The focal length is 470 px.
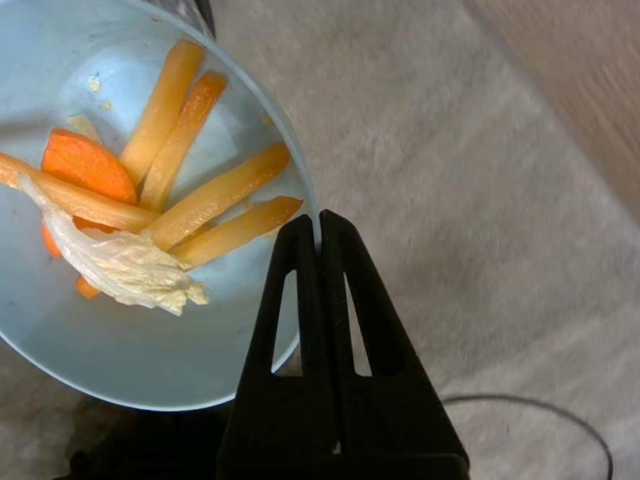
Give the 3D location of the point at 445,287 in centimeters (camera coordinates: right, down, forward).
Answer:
(16.4, 6.4, 63.5)

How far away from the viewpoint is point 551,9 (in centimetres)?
51.1

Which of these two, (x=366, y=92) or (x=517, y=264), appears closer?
(x=366, y=92)

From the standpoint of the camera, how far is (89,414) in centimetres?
69.5

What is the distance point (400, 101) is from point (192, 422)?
52.1 cm

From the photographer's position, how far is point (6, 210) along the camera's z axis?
0.143m

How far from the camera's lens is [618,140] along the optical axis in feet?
1.885

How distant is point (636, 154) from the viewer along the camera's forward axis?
0.584 metres

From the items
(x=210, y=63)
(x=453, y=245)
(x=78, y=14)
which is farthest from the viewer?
(x=453, y=245)

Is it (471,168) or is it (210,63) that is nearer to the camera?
(210,63)

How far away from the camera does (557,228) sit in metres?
0.612

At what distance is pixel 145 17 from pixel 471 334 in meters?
0.639

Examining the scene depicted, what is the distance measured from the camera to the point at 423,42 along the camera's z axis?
1.676 feet

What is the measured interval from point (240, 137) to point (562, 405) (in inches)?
30.33

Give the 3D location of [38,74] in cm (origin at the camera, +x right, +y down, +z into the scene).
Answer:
(-8.3, -4.9, 13.0)

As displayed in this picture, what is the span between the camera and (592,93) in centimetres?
55.0

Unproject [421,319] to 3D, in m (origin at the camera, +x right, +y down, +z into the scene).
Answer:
(0.137, 0.110, 0.654)

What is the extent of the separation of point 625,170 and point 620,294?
0.177 m

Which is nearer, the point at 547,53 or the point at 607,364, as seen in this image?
the point at 547,53

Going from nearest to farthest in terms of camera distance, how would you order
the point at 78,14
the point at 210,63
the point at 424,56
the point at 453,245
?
1. the point at 78,14
2. the point at 210,63
3. the point at 424,56
4. the point at 453,245

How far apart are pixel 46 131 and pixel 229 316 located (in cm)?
8.5

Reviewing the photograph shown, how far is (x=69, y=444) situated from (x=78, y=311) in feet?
2.372

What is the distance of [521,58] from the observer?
1.730 ft
